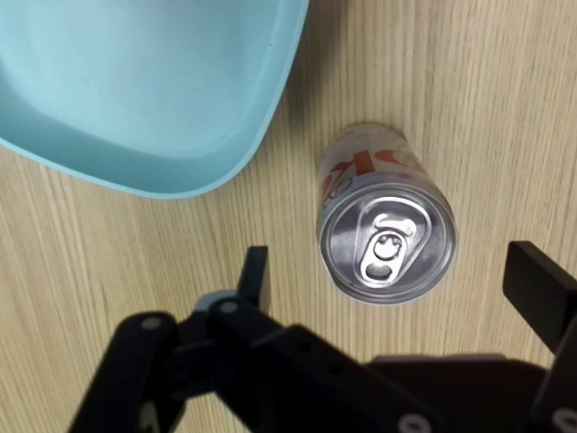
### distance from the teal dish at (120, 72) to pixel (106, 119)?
~3.0 centimetres.

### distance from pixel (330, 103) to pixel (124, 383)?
~20.1 centimetres.

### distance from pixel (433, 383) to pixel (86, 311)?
~30.3 centimetres.

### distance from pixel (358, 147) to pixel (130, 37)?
~14.4 centimetres.

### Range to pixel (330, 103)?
~25.3 centimetres.

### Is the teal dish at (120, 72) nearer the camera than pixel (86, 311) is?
Yep.

